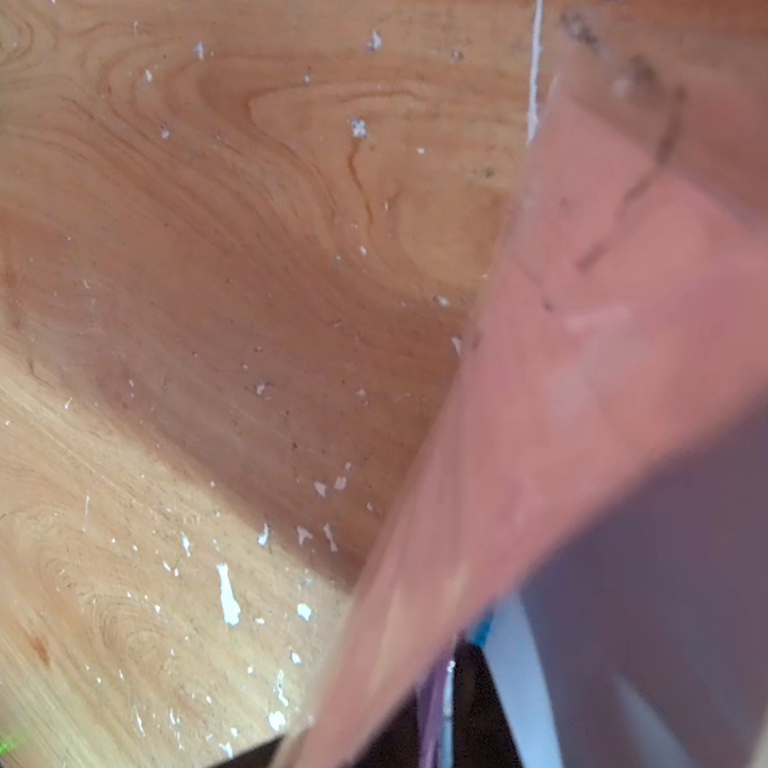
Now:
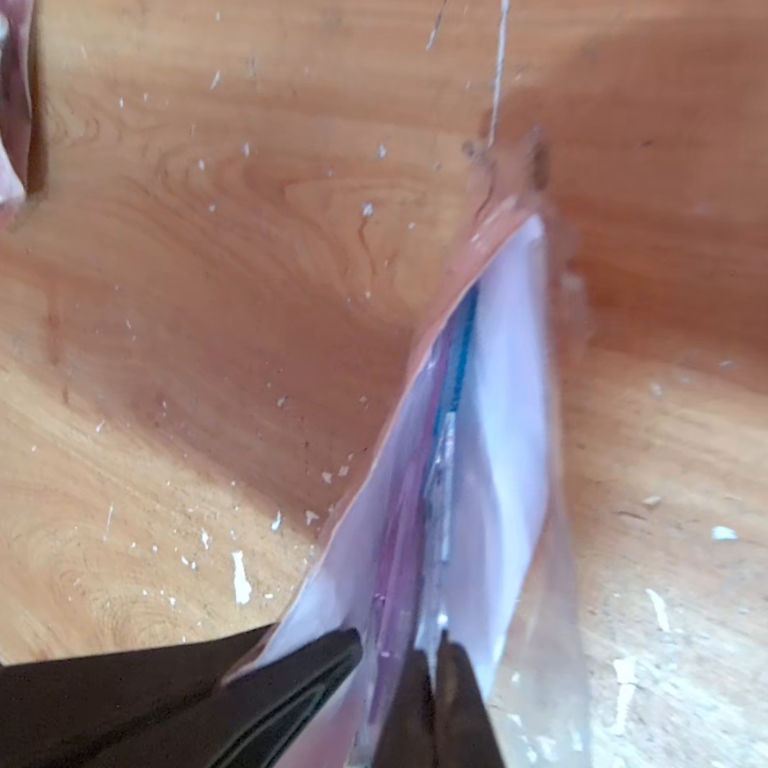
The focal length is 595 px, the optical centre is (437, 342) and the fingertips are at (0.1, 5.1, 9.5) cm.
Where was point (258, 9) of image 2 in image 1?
out of view
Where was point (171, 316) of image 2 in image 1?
[130, 276]
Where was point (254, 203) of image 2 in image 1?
[215, 126]
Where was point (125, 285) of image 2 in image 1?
[79, 236]
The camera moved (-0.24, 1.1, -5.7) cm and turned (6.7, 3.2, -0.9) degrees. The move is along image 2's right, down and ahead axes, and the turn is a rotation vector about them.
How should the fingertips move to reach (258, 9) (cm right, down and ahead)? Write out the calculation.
Match in image 1: out of view, so can't triangulate
Depth ≈ 22.7 cm
Right of the camera ≈ -6.8 cm
Down from the camera ≈ -11.8 cm
Offset = (right, down, depth) − fingertips = (-6.8, -11.8, 22.7) − (0.1, 5.1, 9.5) = (-6.9, -16.9, 13.2) cm
Would closing now pinch that exact spot? no
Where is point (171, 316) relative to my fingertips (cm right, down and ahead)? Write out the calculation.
Match in image 1: (130, 276)
Lens distortion: small
Without the rotation = (130, 276) rotated by (-6.7, -3.2, 0.9) degrees = (89, 340)
Parallax in x = 89 − 171 = -82 px
Pixels from centre = 89 − 437 = -348 px
Depth = (focal length × move right − pixels from centre × move ahead) ÷ parallax = (595 × (-0.24) − (-348) × (-5.7)) ÷ (-82) = (-142.8 − 1983.6) ÷ (-82) = -2126.4 ÷ (-82) = 25.9 cm
Right of the camera = (x − centre x) × depth ÷ focal length = (171 − 437) × 25.9 ÷ 595 = -11.6 cm
Down from the camera = (y − centre y) × depth ÷ focal length = (316 − 342) × 25.9 ÷ 595 = -1.1 cm
Offset = (right, down, depth) − fingertips = (-11.6, -1.1, 25.9) − (0.1, 5.1, 9.5) = (-11.7, -6.2, 16.4) cm
Would closing now pinch that exact spot? no
